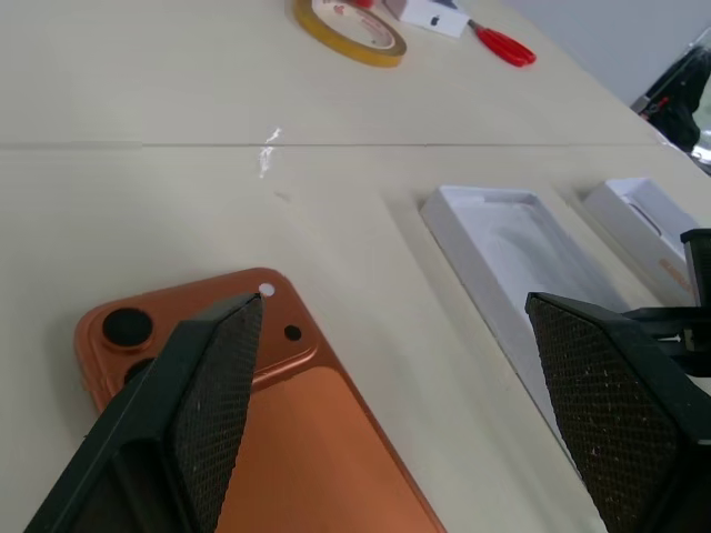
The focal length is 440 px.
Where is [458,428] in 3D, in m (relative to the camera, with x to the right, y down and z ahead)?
(0.040, 0.065, 0.178)

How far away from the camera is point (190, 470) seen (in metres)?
0.062

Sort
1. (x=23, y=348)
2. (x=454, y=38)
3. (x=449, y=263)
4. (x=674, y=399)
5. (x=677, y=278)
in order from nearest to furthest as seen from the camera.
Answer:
(x=674, y=399) → (x=23, y=348) → (x=449, y=263) → (x=677, y=278) → (x=454, y=38)

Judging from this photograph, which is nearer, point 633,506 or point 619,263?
point 633,506

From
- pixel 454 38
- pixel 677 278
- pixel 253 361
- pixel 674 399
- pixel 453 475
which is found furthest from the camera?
pixel 454 38

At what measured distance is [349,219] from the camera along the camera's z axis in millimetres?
233

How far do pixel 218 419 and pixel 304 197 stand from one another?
0.169 m

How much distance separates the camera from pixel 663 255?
1.075 feet

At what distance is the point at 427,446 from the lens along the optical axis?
16.7 centimetres

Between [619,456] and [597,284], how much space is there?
25.7cm

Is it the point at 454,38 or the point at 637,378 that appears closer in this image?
the point at 637,378

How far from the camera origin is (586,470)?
7.9cm

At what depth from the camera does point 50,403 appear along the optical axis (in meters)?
0.124

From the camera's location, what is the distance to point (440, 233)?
0.252 metres

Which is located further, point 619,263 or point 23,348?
point 619,263

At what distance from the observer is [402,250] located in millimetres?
236

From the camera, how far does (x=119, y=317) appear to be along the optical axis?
0.135 m

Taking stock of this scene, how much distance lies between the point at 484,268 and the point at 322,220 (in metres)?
0.088

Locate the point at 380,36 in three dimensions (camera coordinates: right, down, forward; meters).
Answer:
(0.020, -0.225, 0.417)

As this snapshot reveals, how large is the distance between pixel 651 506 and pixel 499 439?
0.128m

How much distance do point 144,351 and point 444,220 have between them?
17.3 centimetres

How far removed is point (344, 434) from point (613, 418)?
0.310ft

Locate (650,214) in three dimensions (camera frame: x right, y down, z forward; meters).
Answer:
(0.271, -0.052, 0.406)
